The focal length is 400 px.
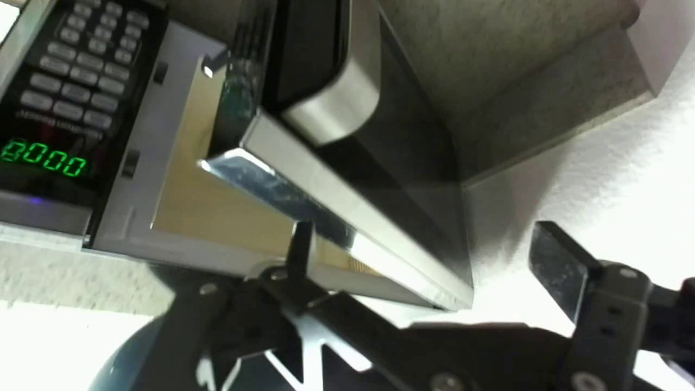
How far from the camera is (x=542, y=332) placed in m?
0.095

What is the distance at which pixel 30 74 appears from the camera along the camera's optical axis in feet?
0.934

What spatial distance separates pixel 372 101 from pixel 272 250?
0.626 feet

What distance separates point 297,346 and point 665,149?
0.429 metres

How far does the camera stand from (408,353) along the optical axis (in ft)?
0.249

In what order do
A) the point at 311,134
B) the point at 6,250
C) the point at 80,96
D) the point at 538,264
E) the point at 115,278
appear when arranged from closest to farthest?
the point at 538,264 → the point at 311,134 → the point at 80,96 → the point at 6,250 → the point at 115,278

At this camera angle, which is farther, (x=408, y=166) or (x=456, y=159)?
(x=456, y=159)

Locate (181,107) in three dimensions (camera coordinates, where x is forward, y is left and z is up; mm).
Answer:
(379, 160, 84)

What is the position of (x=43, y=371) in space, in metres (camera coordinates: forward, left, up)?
(0.511, 0.392, -0.224)

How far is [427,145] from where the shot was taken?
0.468 meters

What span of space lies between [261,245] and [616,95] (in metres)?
0.401

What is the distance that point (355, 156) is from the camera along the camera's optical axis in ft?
0.989

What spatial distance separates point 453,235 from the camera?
1.500 feet

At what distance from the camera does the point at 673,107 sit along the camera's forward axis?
15.19 inches

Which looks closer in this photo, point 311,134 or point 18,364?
point 311,134

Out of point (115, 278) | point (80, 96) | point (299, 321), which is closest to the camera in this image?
point (299, 321)

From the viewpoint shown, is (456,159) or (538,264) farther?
(456,159)

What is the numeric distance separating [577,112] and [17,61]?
52.2cm

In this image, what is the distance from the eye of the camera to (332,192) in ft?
0.881

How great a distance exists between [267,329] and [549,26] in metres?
0.462

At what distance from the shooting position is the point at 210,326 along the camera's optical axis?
93mm

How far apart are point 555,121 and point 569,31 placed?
0.099 metres

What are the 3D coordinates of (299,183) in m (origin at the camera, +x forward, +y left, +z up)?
(0.246, 0.031, 0.008)
